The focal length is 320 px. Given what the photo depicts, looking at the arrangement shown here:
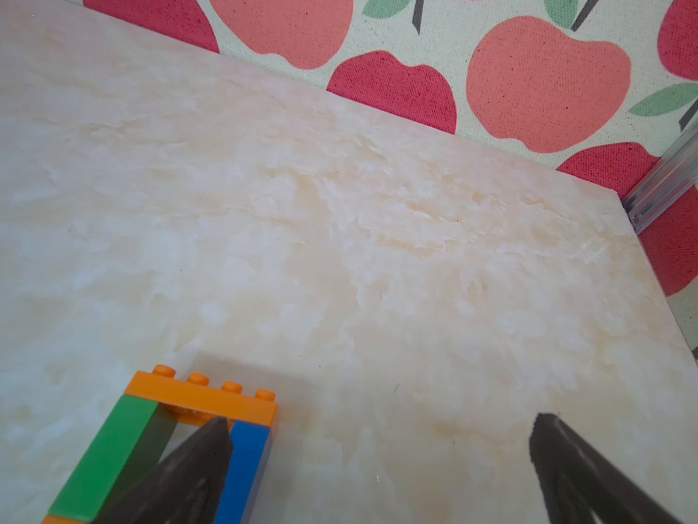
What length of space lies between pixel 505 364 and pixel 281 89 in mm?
367

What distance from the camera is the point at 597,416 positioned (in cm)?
20.3

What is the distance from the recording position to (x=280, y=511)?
151 mm

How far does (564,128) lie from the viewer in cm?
39.6

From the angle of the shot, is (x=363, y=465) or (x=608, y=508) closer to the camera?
(x=608, y=508)

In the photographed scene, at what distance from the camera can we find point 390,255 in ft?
0.850

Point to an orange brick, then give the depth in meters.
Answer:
(203,395), 0.151 meters

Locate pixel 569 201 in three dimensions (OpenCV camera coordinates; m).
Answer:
(0.266, -0.067, 0.355)

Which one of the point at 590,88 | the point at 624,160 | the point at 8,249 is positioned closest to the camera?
the point at 8,249

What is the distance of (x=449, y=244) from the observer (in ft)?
0.910

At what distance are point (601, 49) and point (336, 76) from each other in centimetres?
32.0

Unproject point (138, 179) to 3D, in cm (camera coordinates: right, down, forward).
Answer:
(-16.3, -6.1, 26.5)

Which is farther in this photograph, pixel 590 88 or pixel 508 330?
pixel 590 88

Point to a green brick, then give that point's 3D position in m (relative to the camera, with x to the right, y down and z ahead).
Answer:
[111, 457], at (-0.092, 0.071, 0.135)

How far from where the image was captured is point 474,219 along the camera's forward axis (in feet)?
0.995

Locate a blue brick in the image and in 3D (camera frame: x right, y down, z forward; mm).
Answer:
(245, 461), at (-41, 76, 136)

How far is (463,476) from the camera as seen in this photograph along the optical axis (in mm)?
172

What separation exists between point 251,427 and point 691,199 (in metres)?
0.549

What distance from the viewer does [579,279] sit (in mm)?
278

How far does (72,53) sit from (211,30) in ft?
0.486
